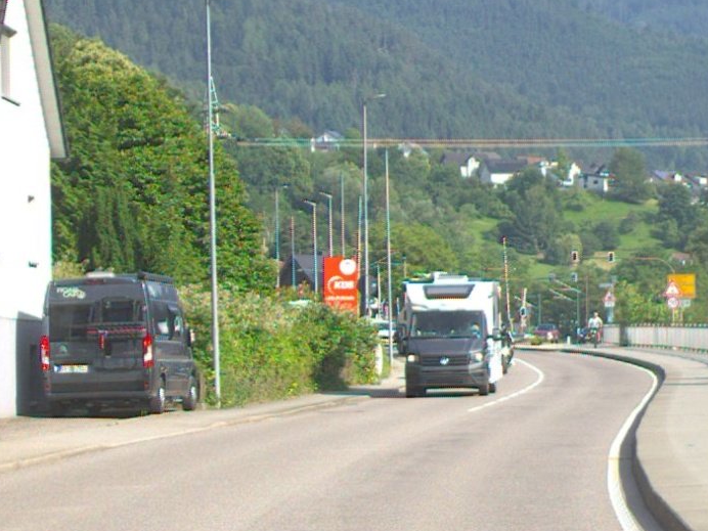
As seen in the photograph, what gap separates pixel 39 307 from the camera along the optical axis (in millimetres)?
61883

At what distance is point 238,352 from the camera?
69118 mm

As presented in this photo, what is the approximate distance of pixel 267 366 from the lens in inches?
2859

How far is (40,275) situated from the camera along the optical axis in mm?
61987

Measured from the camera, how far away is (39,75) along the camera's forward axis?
2500 inches

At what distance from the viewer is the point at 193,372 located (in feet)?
208

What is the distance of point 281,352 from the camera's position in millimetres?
74263

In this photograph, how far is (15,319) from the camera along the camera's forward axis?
5950 cm
